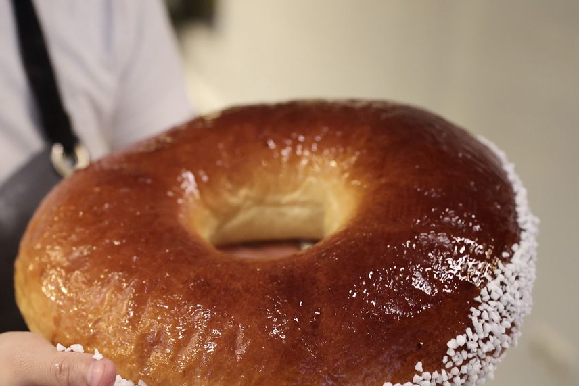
Measured from the camera, the closer of point <312, 307> and point <285, 164> is point <312, 307>.
The camera's distance to the giant ring-shaped pastry @ <304, 308> comes out to 60.3 centimeters.
Point <275, 177> has a depth from the camera of 73.6 centimeters.
